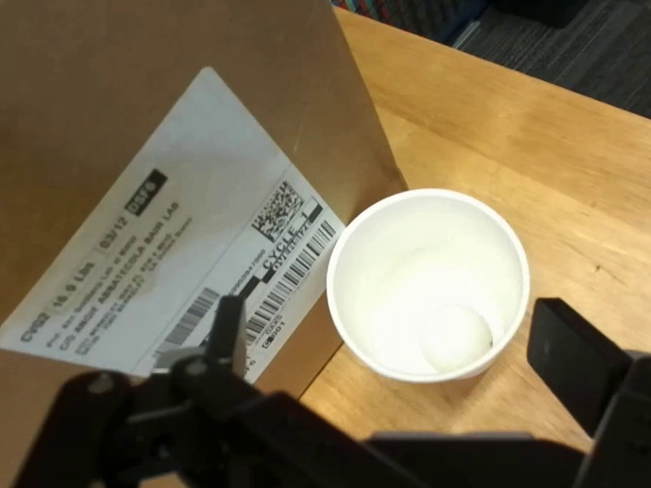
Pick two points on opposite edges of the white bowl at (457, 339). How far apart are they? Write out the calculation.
Actual span: about 8.7 cm
Edges: (327, 285), (529, 285)
Apparent span = 529 - 327 = 202 px
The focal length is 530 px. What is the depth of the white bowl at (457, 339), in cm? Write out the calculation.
Depth = focal length * actual span / apparent span = 530 * 8.7 / 202 = 22.8 cm
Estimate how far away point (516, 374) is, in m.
0.31
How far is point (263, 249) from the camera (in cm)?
22.0
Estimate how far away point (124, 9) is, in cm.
12.9
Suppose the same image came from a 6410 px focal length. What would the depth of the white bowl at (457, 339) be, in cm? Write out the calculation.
Depth = focal length * actual span / apparent span = 6410 * 8.7 / 202 = 276.1 cm
